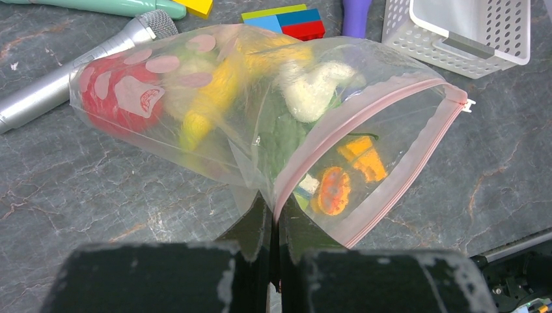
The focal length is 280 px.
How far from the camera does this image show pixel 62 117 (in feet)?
1.085

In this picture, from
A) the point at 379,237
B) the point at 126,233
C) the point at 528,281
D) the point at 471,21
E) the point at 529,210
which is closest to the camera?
the point at 126,233

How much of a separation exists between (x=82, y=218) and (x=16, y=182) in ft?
0.262

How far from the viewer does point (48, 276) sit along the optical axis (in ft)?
0.993

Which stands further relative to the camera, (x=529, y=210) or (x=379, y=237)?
(x=529, y=210)

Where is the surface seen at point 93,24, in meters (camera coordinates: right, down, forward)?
(-0.239, -0.170, 0.356)

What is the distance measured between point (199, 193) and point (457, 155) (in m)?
0.408

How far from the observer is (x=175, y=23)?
381mm

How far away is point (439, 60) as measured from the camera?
45.3 centimetres

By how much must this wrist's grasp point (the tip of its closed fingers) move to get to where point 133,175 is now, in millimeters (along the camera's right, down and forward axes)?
(-176, 3, 189)

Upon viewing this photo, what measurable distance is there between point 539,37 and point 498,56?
0.867 feet

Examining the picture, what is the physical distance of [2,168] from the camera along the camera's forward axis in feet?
1.013

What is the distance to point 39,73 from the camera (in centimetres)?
33.3

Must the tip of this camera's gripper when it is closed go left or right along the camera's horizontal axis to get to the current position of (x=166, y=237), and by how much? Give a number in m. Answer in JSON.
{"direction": "left", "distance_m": 0.135}

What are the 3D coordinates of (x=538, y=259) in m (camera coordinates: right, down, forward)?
(0.397, 0.157, 0.429)

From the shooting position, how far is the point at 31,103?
11.93 inches

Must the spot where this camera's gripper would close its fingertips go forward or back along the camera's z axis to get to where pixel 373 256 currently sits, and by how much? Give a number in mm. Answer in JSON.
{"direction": "back", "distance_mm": 116}

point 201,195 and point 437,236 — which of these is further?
point 437,236

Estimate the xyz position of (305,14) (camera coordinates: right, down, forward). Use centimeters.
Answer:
(3.6, -20.2, 39.6)

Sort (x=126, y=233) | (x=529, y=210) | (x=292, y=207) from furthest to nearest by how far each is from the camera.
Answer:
(x=529, y=210) → (x=126, y=233) → (x=292, y=207)

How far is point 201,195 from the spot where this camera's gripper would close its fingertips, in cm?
22.8

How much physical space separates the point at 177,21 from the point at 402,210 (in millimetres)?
418

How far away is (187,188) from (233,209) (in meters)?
0.063

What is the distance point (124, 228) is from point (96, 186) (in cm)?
5.9

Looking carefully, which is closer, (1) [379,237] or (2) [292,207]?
(2) [292,207]

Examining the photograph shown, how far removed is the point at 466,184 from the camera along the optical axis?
452mm

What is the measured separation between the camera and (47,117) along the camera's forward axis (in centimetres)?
32.7
